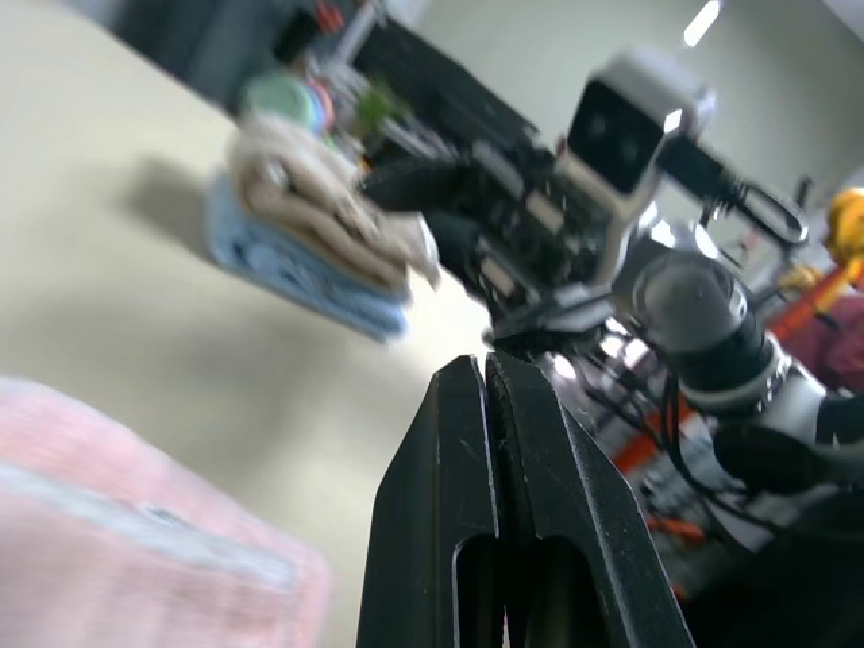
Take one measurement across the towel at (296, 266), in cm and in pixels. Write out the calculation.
Actual size ≈ 16.5 cm
Edge pixels: (206, 210), (401, 331)
Size in pixels = sqrt((401 - 206)^2 + (331 - 210)^2) = 229 px
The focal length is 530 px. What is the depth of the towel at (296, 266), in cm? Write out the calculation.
Distance from the camera = focal length * actual size / size in pixels = 530 * 16.5 / 229 = 38.2 cm
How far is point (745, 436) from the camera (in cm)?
34.0
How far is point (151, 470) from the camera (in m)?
0.178
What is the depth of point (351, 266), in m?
0.382
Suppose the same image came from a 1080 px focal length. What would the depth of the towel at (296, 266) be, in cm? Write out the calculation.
Distance from the camera = focal length * actual size / size in pixels = 1080 * 16.5 / 229 = 77.8 cm
